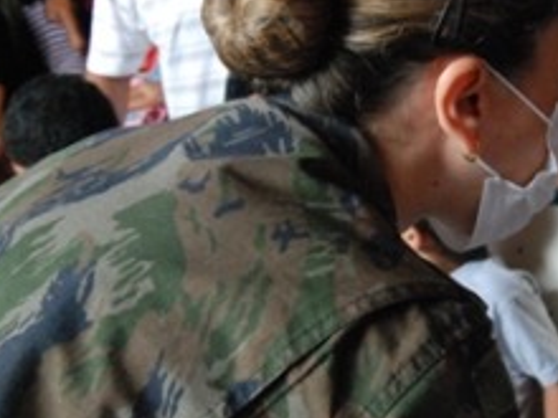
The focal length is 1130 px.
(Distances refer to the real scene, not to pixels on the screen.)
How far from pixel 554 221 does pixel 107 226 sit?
4.60 ft

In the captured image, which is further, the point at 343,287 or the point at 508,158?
the point at 508,158

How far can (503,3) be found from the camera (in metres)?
0.91

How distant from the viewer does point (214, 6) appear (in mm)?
979

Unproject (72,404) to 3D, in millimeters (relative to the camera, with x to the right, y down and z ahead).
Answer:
(-138, 132, 780)

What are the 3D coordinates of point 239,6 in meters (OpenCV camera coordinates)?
(-0.03, -0.16, 0.94)

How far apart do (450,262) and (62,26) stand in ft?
11.0

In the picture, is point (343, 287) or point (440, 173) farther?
point (440, 173)

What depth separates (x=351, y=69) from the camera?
92 cm

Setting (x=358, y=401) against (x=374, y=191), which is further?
(x=374, y=191)

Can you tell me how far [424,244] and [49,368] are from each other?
54.9 inches

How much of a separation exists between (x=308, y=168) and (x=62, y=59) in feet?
14.7

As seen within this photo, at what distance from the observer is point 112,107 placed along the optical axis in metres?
2.70

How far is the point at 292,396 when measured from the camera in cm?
76

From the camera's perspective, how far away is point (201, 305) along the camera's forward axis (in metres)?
0.78

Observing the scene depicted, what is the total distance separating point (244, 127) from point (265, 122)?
0.05ft

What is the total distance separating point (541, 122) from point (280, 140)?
295 mm

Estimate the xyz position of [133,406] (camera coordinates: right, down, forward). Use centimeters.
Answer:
(-10, 13, 77)

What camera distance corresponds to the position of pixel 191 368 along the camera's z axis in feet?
2.52

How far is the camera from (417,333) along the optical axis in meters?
0.77

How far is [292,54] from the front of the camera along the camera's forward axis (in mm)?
913
